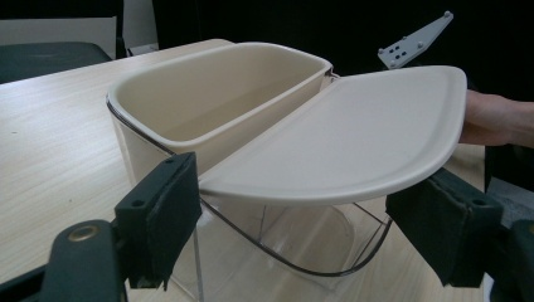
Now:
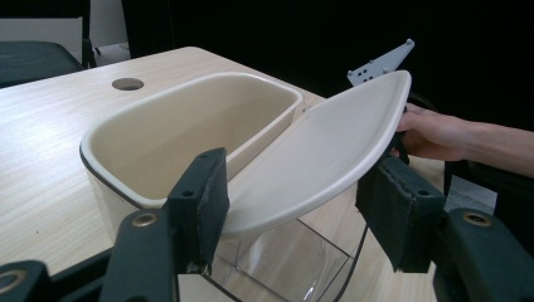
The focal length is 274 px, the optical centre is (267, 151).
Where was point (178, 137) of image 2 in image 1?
[203, 105]
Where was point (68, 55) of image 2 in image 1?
[104, 54]
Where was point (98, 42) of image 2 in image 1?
[130, 42]
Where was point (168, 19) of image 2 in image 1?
[195, 16]
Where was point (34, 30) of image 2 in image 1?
[74, 33]
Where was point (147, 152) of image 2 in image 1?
[173, 116]
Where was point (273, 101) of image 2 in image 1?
[298, 70]
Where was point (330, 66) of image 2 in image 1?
[358, 57]
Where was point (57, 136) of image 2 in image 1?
[90, 117]
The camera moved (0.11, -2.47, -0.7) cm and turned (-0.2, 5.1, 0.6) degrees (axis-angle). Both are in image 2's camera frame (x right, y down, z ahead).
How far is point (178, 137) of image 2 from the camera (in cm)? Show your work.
In image 1: (203, 105)
Lens distortion: small
Corrected for the turn = (203, 105) rotated by (0.2, -5.1, -0.6) degrees = (176, 104)
Parallax in y = 104 - 137 = -33 px
Pixels from centre = 104 - 151 = -47 px
Depth = (focal length * move down - pixels from centre * move ahead) / parallax = (274 * (-2.47) - (-47) * (-0.7)) / (-33) = (-676.78 - 32.9) / (-33) = -709.68 / (-33) = 21.5 cm
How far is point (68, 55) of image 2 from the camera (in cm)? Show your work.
In image 1: (104, 54)
Lens distortion: small
Corrected for the turn = (104, 54) rotated by (0.2, -5.1, -0.6) degrees = (68, 49)
Parallax in y = 49 - 55 = -6 px, too small to triangulate
Estimated depth ≈ 106.8 cm
